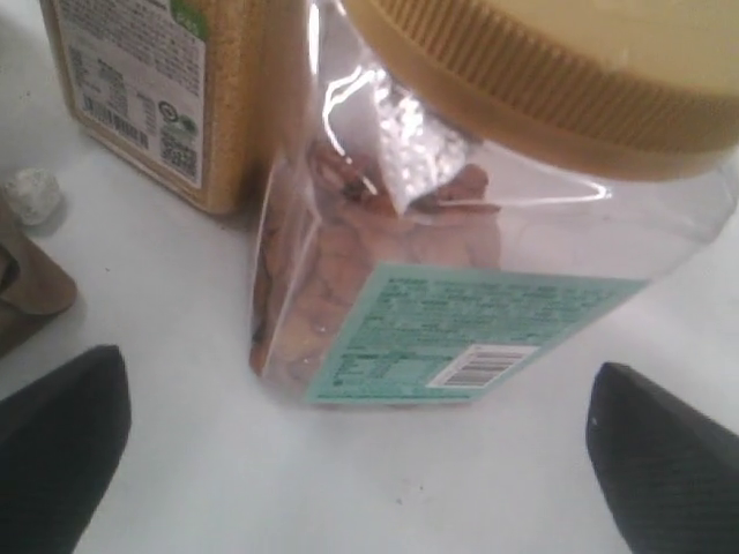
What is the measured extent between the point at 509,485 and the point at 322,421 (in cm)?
7.1

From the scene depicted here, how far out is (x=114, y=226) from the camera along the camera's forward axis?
0.737ft

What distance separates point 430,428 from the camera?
0.210m

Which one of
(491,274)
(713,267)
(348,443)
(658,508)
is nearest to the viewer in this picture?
(658,508)

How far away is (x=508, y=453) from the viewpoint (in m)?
0.213

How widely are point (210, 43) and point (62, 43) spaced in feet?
0.227

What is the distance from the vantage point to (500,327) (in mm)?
149

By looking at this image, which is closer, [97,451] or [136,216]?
[97,451]

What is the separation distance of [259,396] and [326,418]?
2.5cm

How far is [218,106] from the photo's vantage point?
0.181 m

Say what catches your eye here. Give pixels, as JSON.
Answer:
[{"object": "gold-lidded clear jar", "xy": [381, 266]}]

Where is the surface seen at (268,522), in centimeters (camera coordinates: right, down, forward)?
(-3.2, 8.6, 18.3)

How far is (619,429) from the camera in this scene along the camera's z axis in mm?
111

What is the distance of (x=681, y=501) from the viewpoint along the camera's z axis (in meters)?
0.092

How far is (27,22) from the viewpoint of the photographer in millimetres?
268

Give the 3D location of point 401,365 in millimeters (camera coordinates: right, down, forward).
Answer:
(10, 33, 164)

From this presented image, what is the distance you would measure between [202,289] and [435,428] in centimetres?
10.3

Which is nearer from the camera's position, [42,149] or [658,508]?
[658,508]
